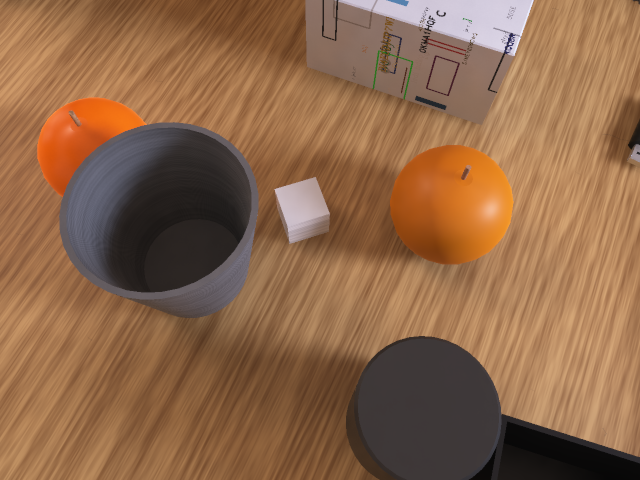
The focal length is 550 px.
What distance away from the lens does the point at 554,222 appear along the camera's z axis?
327 millimetres

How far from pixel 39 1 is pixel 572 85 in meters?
0.373

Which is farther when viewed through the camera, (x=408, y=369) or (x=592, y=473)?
(x=592, y=473)

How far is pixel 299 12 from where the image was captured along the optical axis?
390 mm

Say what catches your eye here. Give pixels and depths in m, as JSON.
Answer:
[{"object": "cylinder", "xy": [424, 412], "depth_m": 0.217}]

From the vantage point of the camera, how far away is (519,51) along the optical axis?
14.86 inches

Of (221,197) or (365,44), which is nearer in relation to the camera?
(221,197)

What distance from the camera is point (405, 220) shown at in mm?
283

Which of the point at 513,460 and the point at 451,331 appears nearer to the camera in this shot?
the point at 513,460

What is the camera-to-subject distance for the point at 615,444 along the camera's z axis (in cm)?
27.9

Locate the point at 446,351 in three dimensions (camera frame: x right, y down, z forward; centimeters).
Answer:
(5.2, 4.6, 22.7)

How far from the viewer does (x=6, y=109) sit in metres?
0.356

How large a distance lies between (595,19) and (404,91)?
156 millimetres

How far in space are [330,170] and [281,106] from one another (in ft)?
0.187

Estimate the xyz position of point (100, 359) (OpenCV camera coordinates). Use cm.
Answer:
(-11.6, 6.3, 29.4)

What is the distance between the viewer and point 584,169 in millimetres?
341

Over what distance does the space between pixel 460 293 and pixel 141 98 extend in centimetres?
23.5

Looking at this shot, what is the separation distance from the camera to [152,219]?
30.6 centimetres
